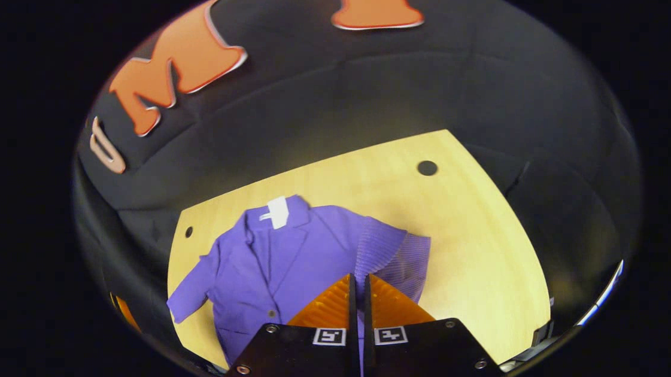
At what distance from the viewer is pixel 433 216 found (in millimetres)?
344

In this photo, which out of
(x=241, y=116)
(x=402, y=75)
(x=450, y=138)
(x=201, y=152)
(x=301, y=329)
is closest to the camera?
(x=301, y=329)

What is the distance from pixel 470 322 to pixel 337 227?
13.52 inches

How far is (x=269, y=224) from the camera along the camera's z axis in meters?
0.453

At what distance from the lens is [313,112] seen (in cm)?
39.1

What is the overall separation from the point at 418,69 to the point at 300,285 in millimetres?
553

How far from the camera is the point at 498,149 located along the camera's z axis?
483mm

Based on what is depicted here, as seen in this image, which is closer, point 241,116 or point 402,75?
point 402,75

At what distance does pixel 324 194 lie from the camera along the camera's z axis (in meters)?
0.475

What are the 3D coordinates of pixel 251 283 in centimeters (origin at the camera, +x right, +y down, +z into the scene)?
(-19.6, 23.8, 35.4)

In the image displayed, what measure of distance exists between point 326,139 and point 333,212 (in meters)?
0.214

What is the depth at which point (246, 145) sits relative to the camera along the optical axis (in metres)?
0.441

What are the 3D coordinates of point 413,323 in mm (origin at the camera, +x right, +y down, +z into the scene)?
(37, 76, 67)

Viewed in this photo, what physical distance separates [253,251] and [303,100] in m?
0.401

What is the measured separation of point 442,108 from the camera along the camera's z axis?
40.2cm

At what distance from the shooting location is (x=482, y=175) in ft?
1.183

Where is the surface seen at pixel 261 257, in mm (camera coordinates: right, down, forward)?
(-176, 177, 399)

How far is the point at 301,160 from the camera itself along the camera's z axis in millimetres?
547

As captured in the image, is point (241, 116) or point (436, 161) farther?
point (436, 161)

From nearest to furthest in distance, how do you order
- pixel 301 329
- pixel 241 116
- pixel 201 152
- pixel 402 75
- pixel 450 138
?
1. pixel 301 329
2. pixel 402 75
3. pixel 241 116
4. pixel 201 152
5. pixel 450 138

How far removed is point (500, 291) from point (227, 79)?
26.10 inches

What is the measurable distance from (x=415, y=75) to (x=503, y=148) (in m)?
0.466

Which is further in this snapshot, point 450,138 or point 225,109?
point 450,138
